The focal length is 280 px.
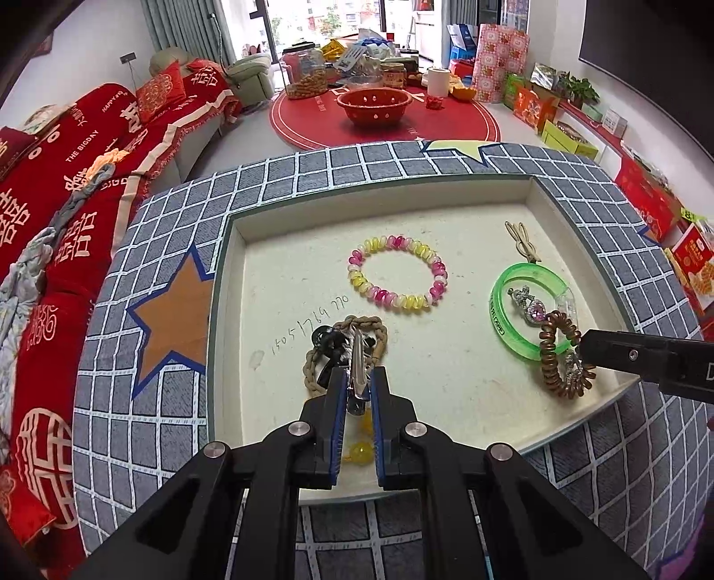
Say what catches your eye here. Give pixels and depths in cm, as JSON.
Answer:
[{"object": "metal hair clip", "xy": [358, 357], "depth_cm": 13.4}]

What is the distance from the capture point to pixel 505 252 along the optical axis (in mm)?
205

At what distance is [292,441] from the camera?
0.233 feet

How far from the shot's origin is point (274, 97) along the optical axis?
1901 mm

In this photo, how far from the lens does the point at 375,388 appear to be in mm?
102

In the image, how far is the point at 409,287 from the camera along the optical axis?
0.633 ft

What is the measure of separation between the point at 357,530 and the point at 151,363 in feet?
0.666

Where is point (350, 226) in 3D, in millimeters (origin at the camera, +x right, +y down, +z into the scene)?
(-8, -67, 228)

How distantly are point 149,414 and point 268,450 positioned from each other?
6.97 inches

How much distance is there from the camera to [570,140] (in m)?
1.089

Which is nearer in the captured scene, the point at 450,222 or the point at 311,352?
the point at 311,352

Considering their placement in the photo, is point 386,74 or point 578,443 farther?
point 386,74

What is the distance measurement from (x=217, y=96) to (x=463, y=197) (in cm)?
194.4

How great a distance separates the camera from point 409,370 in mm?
164

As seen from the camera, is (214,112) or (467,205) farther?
(214,112)

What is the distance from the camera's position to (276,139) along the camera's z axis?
1443mm

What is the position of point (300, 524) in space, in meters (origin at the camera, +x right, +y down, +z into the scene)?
(-0.036, 0.131, 0.123)

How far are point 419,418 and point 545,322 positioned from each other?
3.86 inches
